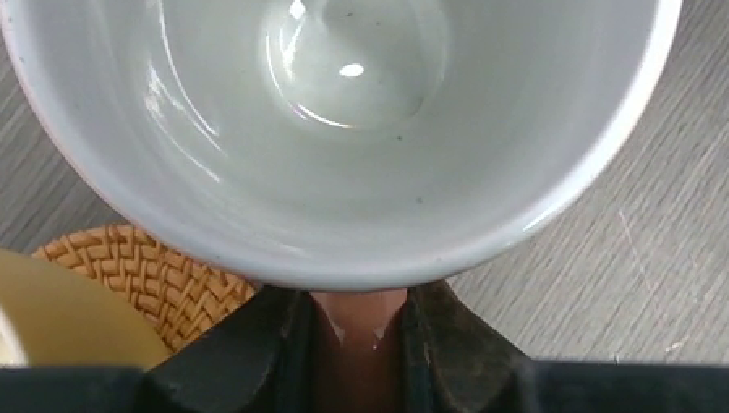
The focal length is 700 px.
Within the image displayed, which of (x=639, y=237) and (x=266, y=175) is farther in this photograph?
(x=639, y=237)

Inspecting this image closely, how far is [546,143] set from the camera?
9.5 cm

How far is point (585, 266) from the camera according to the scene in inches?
8.47

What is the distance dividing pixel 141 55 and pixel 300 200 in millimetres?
36

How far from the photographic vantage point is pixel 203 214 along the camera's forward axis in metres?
0.090

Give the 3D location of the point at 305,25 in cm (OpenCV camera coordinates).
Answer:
(-1.3, -4.0, 15.3)

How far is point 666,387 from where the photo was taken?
0.034 metres

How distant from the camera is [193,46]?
4.79 inches

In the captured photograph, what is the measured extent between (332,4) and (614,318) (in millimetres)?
129

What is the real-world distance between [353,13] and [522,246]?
0.325 ft

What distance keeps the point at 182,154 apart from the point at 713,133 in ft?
0.581

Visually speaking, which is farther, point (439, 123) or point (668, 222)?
point (668, 222)

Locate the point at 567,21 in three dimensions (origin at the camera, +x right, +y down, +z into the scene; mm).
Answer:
(30, -27, 103)

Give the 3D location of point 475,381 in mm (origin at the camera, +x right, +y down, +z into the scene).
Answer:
(12, 19, 77)

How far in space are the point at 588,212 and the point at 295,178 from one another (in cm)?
12.0

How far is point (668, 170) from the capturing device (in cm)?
21.7

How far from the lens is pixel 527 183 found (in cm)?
9.0

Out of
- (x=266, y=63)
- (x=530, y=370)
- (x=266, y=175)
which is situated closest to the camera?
(x=530, y=370)

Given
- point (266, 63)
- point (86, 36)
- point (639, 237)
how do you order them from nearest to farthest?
point (86, 36), point (266, 63), point (639, 237)

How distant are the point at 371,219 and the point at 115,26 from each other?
1.85 inches

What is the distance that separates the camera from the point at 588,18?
0.319 ft

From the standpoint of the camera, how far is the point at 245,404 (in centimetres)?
6.7

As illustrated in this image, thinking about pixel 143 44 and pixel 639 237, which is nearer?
pixel 143 44
